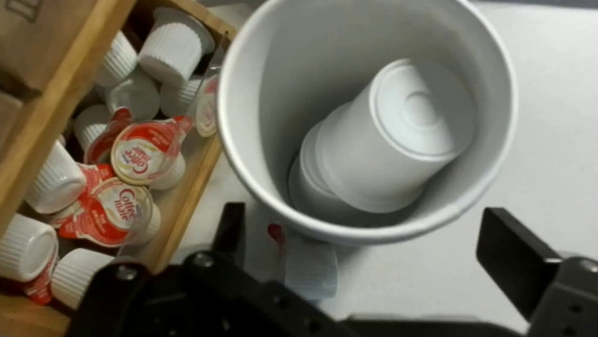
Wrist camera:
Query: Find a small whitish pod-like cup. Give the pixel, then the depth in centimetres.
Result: [174, 50], 21.8cm
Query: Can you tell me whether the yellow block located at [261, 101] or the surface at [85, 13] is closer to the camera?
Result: No yellow block visible.
